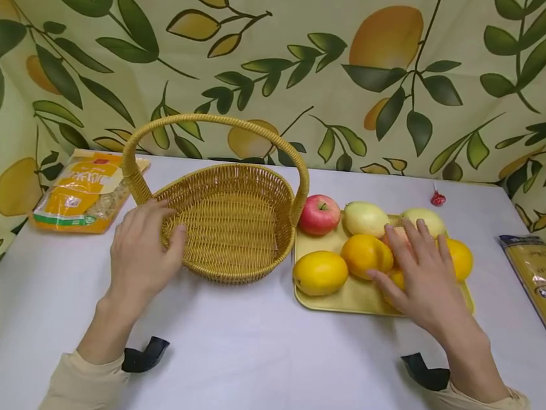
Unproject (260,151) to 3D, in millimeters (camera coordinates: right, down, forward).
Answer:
(-29, -134, 674)

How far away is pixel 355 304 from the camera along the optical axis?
50.7cm

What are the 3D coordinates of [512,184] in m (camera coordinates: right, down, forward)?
(0.562, -0.054, 0.707)

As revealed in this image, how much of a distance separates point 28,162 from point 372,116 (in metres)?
0.619

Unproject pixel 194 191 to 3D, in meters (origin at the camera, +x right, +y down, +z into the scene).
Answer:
(-0.154, -0.030, 0.584)

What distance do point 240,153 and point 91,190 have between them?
12.20 inches

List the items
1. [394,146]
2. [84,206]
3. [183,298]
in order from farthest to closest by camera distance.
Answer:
[394,146] → [84,206] → [183,298]

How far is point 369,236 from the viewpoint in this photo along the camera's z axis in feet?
1.666

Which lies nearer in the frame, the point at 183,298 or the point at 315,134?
the point at 183,298

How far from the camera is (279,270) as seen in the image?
1.742ft

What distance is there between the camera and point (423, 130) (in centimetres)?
59.3

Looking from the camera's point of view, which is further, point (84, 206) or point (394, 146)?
point (394, 146)

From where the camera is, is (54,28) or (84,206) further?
(84,206)

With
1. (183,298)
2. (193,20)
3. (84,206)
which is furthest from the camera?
(84,206)

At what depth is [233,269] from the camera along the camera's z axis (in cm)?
51.1

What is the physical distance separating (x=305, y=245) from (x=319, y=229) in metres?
0.048

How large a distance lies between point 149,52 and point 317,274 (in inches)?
18.49

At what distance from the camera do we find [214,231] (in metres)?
0.566

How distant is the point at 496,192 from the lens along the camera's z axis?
2.281 feet

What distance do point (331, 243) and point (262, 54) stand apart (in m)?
0.380

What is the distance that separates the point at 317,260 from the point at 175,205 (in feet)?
0.949

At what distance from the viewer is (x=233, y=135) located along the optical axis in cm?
63.9

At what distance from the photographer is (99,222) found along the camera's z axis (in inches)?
20.95
